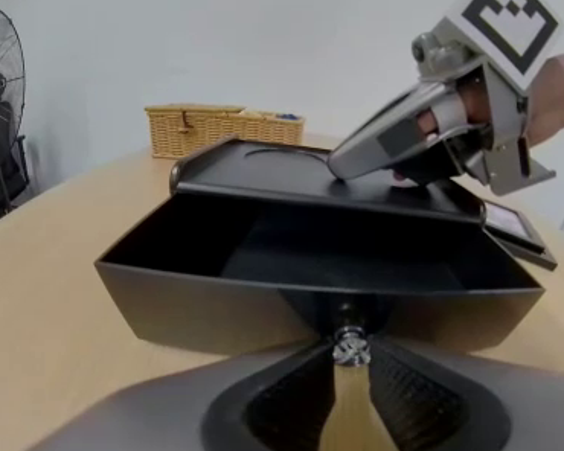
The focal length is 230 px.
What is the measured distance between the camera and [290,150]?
256 millimetres

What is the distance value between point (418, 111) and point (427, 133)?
1.6cm

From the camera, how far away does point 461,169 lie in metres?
0.151

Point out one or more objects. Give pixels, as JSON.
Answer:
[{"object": "small metal knob", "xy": [342, 340]}]

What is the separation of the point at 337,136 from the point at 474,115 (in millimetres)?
816

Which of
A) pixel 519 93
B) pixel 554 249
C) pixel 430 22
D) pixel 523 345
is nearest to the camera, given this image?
pixel 519 93

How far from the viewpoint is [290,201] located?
0.152m

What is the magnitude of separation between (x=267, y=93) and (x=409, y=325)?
0.941 meters

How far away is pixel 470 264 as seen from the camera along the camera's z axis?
162 mm

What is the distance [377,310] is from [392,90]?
2.966ft

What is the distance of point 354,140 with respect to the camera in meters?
0.150

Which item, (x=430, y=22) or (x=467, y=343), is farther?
(x=430, y=22)

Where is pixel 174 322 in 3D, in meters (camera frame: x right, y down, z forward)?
(-0.068, 0.058, 0.136)

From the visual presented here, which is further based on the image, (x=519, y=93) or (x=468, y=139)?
(x=468, y=139)

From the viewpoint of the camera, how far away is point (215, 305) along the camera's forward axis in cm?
12.4

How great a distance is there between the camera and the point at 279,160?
0.710 ft

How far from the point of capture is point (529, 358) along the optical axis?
9.1cm

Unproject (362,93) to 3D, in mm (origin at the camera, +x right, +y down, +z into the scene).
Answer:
(280, -505, 761)
